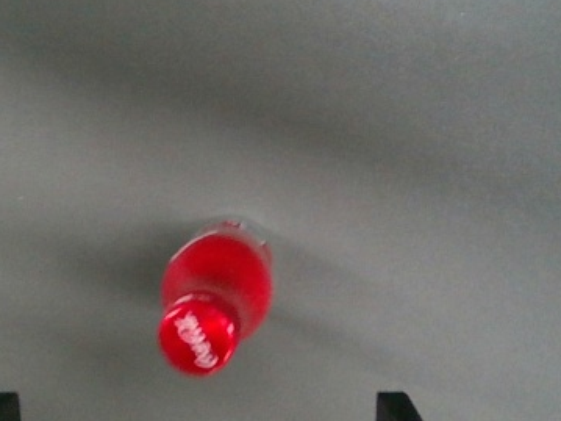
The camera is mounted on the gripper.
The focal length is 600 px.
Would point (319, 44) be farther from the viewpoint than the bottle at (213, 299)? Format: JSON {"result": true}
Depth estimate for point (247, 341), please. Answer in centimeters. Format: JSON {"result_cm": 39.0}
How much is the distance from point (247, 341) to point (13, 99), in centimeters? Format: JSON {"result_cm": 21.7}
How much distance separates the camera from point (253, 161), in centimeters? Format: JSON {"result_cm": 38.2}
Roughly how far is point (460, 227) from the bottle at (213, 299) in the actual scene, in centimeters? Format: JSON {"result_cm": 23.0}
